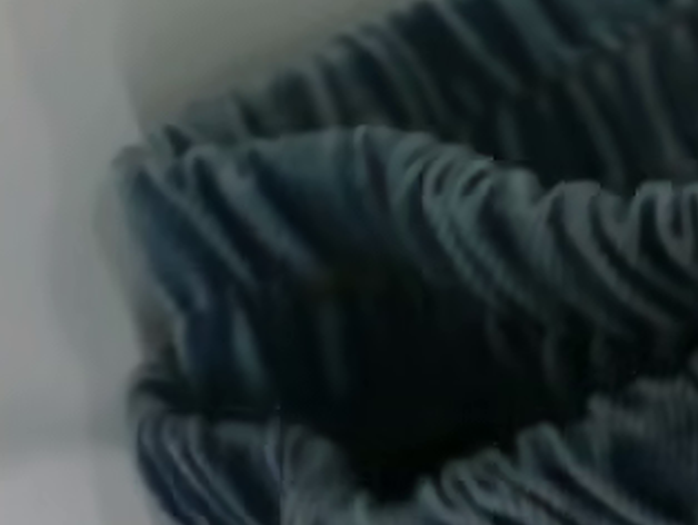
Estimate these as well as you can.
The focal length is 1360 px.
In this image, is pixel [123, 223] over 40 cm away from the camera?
no
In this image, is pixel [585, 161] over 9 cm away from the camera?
yes
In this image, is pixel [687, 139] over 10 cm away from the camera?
yes
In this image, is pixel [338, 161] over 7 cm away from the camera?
yes
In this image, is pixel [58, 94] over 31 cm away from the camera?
no
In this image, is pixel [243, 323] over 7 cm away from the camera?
yes
